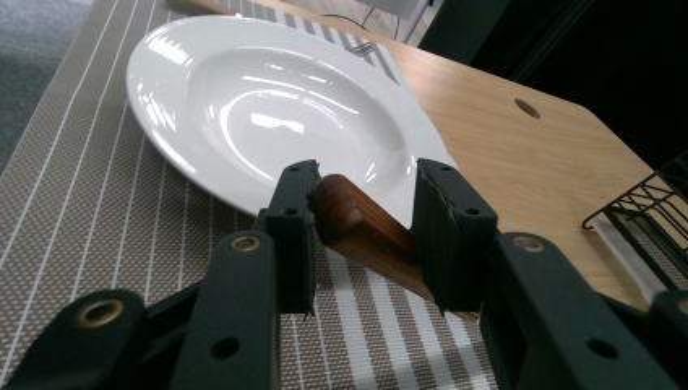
Tell me which of the surface at [255, 174] and the handle near [365, 229] is more distant from the lens.
Answer:
The farther one is the surface at [255, 174].
Camera-to-surface at [26, 231] range?
Answer:
I'd say 146 millimetres.
is the surface at [498, 134] behind the surface at [54, 304] depth-wise
Answer:
yep
